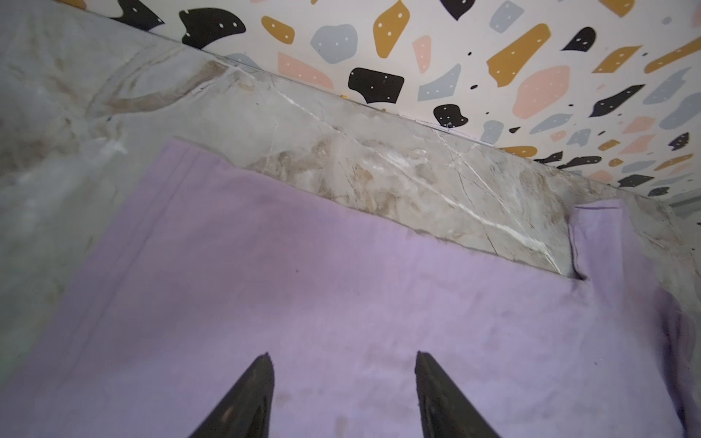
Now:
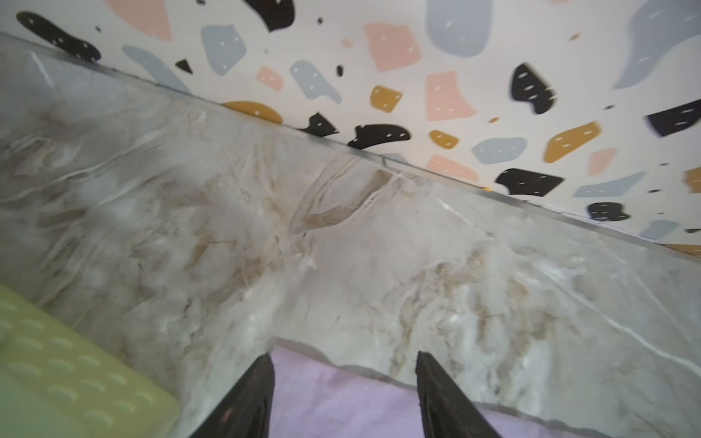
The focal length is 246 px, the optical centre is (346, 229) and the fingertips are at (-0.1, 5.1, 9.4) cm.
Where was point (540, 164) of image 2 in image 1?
[378, 59]
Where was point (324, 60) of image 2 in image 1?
out of view
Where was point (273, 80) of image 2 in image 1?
out of view
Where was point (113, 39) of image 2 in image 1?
out of view
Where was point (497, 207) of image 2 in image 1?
[345, 105]
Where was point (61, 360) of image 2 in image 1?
out of view
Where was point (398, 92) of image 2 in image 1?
out of view
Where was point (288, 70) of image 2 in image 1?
out of view
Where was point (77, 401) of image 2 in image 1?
out of view
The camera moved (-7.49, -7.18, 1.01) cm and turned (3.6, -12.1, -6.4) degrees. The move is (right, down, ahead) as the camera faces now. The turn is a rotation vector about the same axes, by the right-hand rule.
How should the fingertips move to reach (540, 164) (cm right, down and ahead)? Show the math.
In image 1: (378, 59)
Lens distortion: small
Corrected for the turn = (378, 59) rotated by (-3.6, 12.1, 6.4) degrees = (449, 79)
Shift in x = 449 - 540 = -91 px
Pixels from centre = 449 - 346 = 103 px
Depth = (focal length * move right - pixels from centre * move ahead) / shift = (246 * (-7.49) - 103 * 1.01) / (-91) = (-1842.54 - 104.03) / (-91) = -1946.57 / (-91) = 21.4 cm
Right of the camera: about 16.9 cm
Down from the camera: about -5.3 cm
From the fingertips = (right, down, depth) - fingertips = (16.9, -5.3, 21.4) - (-0.1, 5.1, 9.4) = (17.0, -10.4, 12.0) cm
Between the fingers? no
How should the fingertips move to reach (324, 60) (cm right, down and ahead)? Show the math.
In image 1: out of view, so can't triangulate
Depth by eye: about 16.3 cm
Right of the camera: about -1.5 cm
Down from the camera: about -10.5 cm
From the fingertips = (right, down, depth) - fingertips = (-1.5, -10.5, 16.3) - (-0.1, 5.1, 9.4) = (-1.4, -15.6, 6.9) cm
Between the fingers? no
